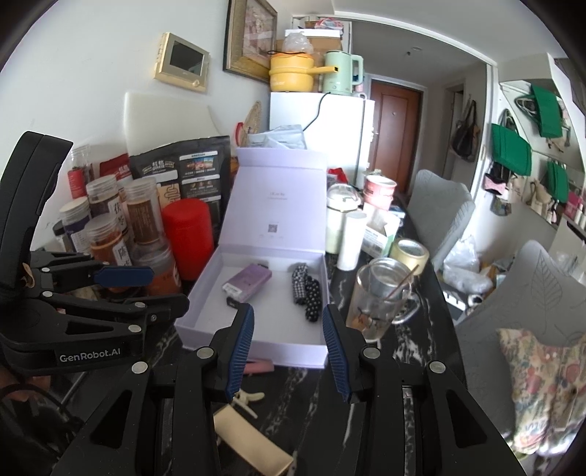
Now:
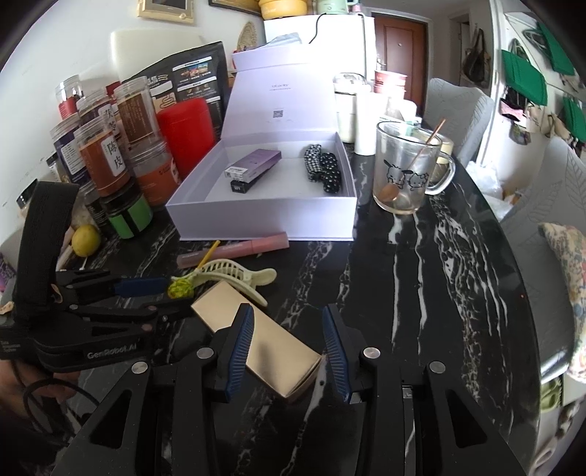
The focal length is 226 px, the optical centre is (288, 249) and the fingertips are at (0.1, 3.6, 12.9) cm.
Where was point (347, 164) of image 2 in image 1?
[327, 295]
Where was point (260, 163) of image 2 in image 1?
[253, 286]
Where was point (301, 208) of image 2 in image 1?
[284, 342]
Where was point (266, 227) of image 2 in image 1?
[256, 355]
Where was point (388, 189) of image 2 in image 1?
[359, 322]
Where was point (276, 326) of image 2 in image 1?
[260, 434]
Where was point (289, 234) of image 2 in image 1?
[274, 361]
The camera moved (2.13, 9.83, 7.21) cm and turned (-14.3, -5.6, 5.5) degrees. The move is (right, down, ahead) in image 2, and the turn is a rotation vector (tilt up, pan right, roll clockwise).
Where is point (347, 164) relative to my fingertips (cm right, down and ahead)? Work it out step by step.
Match in image 1: (327, 295)
Lens distortion: too large to triangulate
Depth by eye: about 26.5 cm
Right of the camera: about 7.6 cm
Down from the camera: about -10.9 cm
Offset = (right, down, depth) - fingertips = (7.6, -10.9, 26.5) - (0.1, 3.6, 12.9) = (7.5, -14.5, 13.6) cm
Would the fingertips close on that exact spot? no
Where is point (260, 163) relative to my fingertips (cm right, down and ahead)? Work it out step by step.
Match in image 1: (253, 286)
Lens distortion: too large to triangulate
Depth by eye: about 32.2 cm
Right of the camera: about -4.1 cm
Down from the camera: about -13.0 cm
Offset = (right, down, depth) - fingertips = (-4.1, -13.0, 32.2) - (0.1, 3.6, 12.9) = (-4.2, -16.6, 19.3) cm
Would the fingertips close on that exact spot? no
